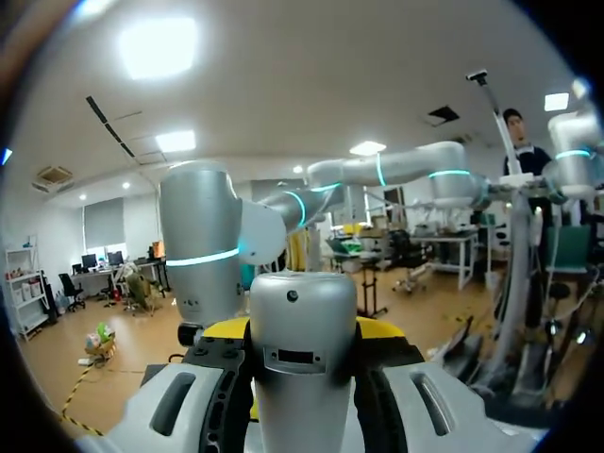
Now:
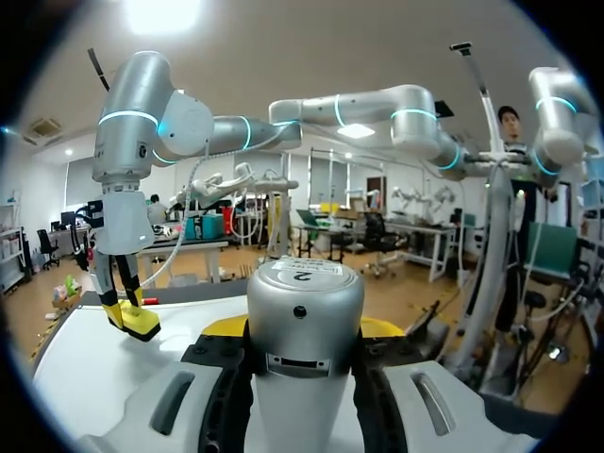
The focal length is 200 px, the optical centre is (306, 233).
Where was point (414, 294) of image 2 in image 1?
[446, 305]
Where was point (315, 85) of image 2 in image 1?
[324, 111]
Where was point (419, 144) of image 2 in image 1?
[457, 203]
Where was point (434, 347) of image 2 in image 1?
[471, 359]
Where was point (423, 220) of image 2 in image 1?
[445, 229]
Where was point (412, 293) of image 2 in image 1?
[444, 303]
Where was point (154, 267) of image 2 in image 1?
hidden
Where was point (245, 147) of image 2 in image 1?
[299, 222]
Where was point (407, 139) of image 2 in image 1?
[448, 201]
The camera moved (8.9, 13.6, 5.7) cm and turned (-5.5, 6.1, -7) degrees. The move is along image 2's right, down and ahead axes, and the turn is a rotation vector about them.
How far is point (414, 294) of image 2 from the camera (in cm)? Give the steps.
Match in image 1: (446, 305)
Lens distortion: too large to triangulate
Depth ≈ 201.6 cm
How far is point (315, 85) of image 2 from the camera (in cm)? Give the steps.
Match in image 1: (324, 111)
Lens distortion: too large to triangulate
Depth ≈ 215.0 cm
